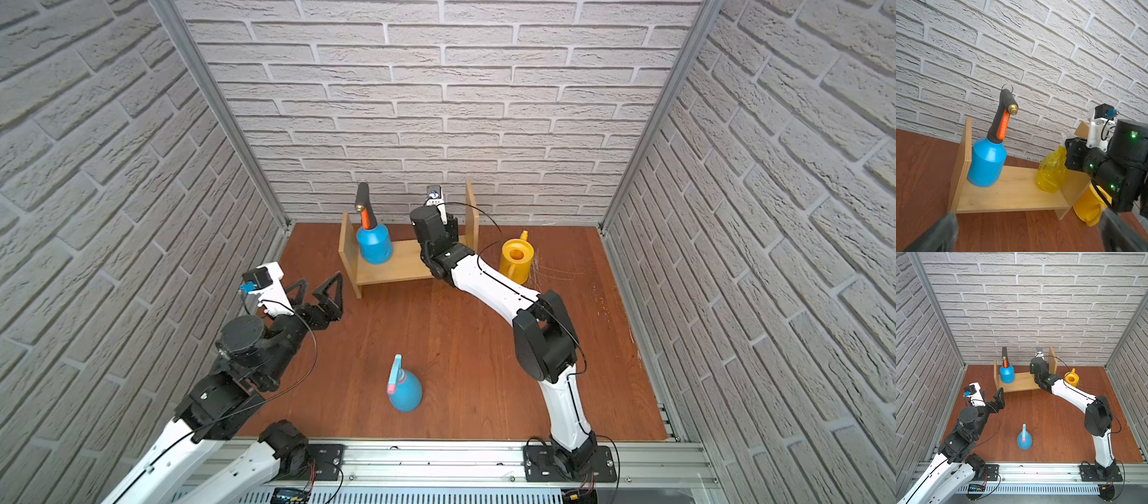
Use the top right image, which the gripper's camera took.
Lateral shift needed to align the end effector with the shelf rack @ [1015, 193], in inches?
Roughly 1.6 inches left for the shelf rack @ [1015, 193].
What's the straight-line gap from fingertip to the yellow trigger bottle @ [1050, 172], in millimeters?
The gap is 353 millimeters.
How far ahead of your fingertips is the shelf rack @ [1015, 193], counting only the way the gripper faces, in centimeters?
25.9 centimeters or so.
